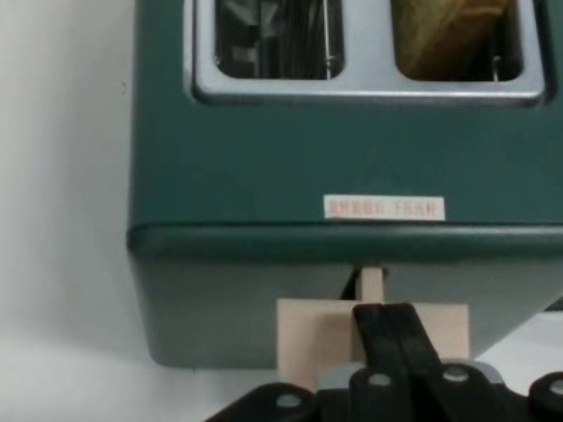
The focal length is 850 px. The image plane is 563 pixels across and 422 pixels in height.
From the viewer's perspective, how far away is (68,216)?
37.1 centimetres

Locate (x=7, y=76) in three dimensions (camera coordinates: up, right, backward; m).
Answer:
(0.062, -0.126, -0.393)

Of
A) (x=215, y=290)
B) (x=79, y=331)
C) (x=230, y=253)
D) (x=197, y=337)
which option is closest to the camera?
(x=230, y=253)

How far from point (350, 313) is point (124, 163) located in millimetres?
192

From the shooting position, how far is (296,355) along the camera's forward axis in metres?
0.225

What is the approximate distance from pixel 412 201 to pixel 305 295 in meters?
0.044

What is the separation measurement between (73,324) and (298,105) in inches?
7.04

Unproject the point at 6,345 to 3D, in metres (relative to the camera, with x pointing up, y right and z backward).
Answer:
(-0.056, -0.114, -0.348)

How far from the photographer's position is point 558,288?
0.796 ft

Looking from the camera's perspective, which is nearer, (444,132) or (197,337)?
(444,132)

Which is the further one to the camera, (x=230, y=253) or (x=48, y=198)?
(x=48, y=198)

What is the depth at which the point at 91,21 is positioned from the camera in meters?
0.408

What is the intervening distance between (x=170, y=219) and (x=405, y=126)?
6.5 centimetres

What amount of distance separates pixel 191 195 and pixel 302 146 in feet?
0.101

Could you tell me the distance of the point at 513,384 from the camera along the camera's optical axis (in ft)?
1.190

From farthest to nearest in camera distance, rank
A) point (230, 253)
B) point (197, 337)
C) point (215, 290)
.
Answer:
1. point (197, 337)
2. point (215, 290)
3. point (230, 253)

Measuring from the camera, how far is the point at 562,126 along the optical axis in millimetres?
225

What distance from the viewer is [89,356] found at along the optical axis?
349mm

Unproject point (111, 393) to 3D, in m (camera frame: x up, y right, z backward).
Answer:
(-0.075, -0.070, -0.345)

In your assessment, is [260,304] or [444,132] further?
[260,304]

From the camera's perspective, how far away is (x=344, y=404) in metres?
0.152

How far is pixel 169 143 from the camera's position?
0.700 ft

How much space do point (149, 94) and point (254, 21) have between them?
16.0 centimetres
